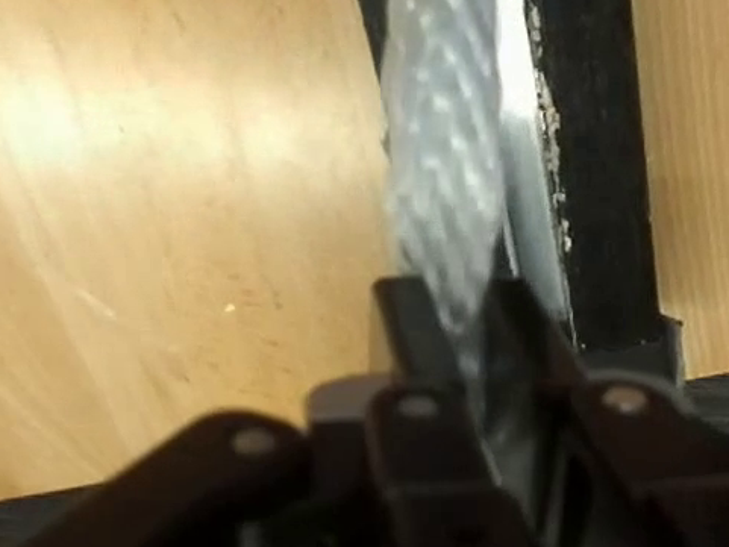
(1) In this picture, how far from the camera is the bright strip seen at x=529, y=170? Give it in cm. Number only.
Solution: 31.5
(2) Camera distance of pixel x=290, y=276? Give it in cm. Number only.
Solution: 40.5
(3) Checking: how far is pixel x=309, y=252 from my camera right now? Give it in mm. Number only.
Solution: 399
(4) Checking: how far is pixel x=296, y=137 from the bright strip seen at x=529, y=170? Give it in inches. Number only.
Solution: 3.6
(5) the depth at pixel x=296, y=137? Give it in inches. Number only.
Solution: 14.6
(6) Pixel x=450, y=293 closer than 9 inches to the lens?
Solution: Yes.
